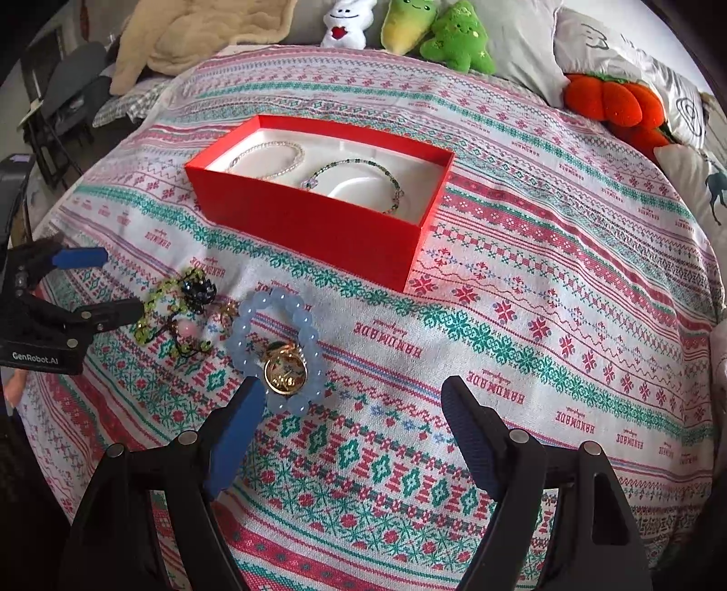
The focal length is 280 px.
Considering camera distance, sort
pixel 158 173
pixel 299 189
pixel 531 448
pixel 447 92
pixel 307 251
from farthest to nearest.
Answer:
pixel 447 92
pixel 158 173
pixel 307 251
pixel 299 189
pixel 531 448

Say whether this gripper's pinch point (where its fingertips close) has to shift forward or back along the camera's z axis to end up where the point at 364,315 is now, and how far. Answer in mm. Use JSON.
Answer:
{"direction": "forward", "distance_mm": 33}

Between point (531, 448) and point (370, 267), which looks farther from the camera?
point (370, 267)

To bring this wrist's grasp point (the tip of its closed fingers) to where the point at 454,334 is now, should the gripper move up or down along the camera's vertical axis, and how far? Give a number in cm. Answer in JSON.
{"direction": "up", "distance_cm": 2.0}

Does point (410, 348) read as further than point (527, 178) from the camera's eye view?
No

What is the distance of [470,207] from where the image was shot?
220 millimetres

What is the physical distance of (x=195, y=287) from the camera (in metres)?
0.168

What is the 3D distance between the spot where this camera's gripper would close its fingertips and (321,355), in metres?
0.036

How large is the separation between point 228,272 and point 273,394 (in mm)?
92

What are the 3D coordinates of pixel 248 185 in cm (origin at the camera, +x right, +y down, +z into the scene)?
(-6.6, -7.5, 15.2)

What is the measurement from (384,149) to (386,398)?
176 millimetres

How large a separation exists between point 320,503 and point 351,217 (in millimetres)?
144

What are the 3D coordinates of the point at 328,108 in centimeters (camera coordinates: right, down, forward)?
(-3.2, -24.0, 27.4)

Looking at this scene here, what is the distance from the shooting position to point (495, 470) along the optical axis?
60 millimetres

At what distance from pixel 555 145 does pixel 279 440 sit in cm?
44.5

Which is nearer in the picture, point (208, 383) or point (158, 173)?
point (208, 383)

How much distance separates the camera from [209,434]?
0.236ft

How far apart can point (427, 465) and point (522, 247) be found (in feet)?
0.595

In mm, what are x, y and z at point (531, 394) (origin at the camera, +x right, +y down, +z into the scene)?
(108, 54, 140)

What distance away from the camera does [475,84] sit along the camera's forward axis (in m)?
0.300

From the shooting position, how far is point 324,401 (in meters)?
0.144

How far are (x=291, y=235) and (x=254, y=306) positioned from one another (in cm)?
5.2

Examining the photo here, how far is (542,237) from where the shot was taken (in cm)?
19.9

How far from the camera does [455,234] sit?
204mm

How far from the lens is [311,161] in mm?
191

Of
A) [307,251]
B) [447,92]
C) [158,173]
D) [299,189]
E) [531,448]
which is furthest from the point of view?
[447,92]

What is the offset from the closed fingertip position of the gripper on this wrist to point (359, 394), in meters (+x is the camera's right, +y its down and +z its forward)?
(0.001, 0.011, 0.016)
